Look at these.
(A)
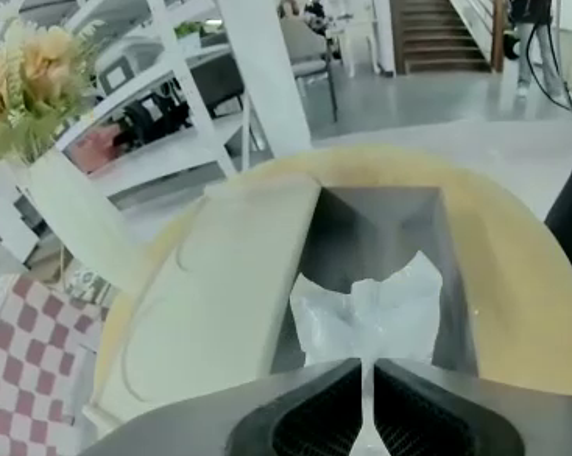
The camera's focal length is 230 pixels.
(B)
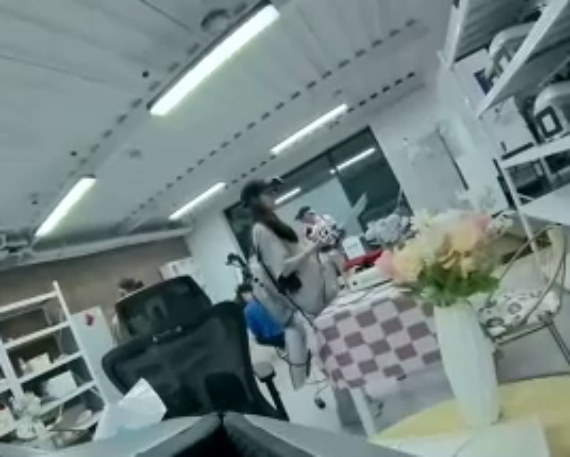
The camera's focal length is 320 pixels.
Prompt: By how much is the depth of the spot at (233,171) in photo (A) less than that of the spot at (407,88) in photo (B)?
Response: 385.9 cm

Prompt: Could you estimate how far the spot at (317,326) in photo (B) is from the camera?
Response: 141.4 cm

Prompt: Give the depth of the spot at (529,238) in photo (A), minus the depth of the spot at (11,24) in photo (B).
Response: -112.9 cm

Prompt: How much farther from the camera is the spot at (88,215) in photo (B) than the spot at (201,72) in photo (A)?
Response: 275.3 cm

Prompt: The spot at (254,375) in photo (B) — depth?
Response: 111.4 cm

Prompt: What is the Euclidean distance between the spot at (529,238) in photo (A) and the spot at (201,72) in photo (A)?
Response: 183.3 cm

